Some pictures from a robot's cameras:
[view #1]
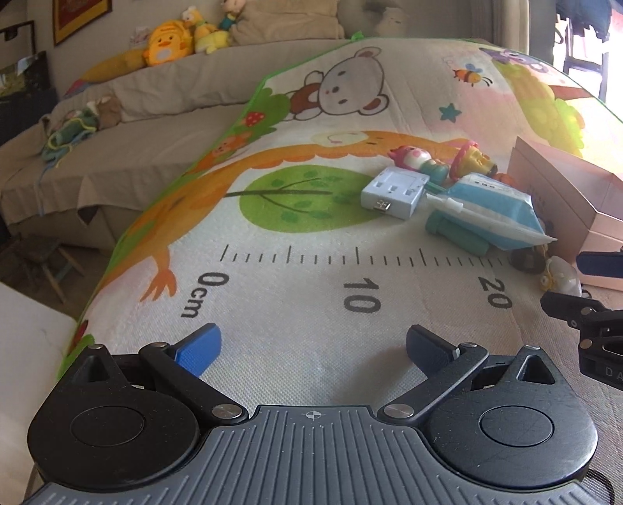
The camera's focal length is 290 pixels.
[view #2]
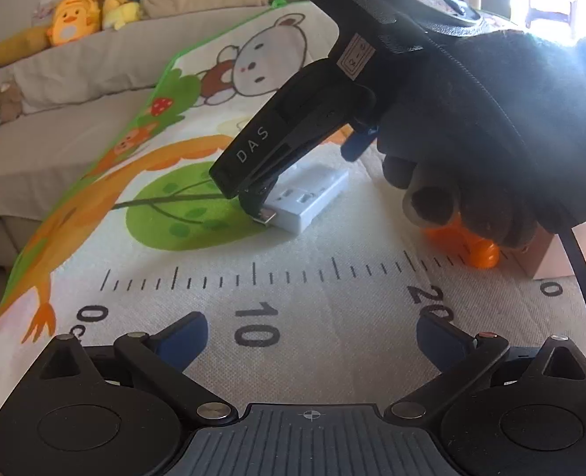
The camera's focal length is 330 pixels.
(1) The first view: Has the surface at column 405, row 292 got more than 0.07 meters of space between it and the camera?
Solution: Yes.
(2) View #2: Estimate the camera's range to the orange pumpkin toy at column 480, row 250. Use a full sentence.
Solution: Relative to the camera, the orange pumpkin toy at column 480, row 250 sits at a depth of 0.197 meters.
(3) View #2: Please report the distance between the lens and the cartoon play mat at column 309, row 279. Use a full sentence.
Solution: Measured from the camera, the cartoon play mat at column 309, row 279 is 0.200 meters away.
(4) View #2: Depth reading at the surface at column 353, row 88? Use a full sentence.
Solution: Relative to the camera, the surface at column 353, row 88 sits at a depth of 0.132 meters.
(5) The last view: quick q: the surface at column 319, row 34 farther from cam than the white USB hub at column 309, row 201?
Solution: Yes.
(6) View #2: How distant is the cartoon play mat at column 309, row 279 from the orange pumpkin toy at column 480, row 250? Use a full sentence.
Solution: The orange pumpkin toy at column 480, row 250 and the cartoon play mat at column 309, row 279 sit about 0.117 meters from each other.
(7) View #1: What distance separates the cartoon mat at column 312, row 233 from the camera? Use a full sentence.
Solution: Measured from the camera, the cartoon mat at column 312, row 233 is 0.239 meters away.
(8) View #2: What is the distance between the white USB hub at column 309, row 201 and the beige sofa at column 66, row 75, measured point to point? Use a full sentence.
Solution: The 3D distance between the white USB hub at column 309, row 201 and the beige sofa at column 66, row 75 comes to 1.416 meters.
